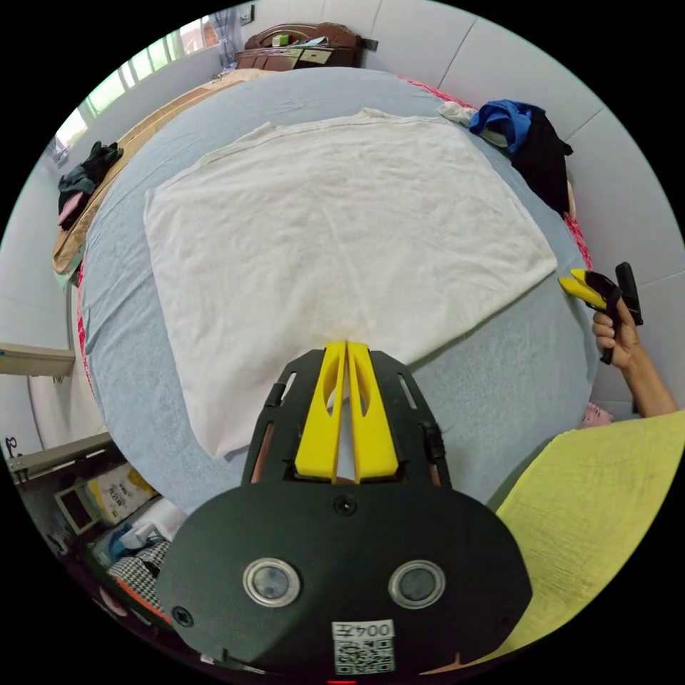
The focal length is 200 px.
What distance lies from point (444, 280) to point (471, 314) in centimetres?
5.2

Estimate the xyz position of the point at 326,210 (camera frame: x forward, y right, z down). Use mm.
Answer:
(208, -25, -167)

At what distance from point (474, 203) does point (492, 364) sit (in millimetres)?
259

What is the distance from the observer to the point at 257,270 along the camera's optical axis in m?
0.19

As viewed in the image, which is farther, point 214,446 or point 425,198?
point 425,198

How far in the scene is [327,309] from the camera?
0.20 m

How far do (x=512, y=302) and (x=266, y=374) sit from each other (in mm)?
350

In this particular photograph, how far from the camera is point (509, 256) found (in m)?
0.24

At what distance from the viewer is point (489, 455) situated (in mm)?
219

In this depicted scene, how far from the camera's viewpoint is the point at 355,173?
21.8cm

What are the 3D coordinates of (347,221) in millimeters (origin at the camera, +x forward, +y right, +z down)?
(211, 0, -151)

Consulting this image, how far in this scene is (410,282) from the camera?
212 millimetres

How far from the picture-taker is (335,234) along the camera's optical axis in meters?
0.21

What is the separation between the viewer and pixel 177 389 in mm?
184

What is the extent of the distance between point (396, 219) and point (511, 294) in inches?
7.76

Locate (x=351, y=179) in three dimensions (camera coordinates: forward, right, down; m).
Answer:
(0.217, 0.006, -0.231)

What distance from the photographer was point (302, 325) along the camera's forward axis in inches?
7.61

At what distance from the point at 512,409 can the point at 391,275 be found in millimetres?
262

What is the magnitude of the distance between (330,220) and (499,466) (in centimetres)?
41.7
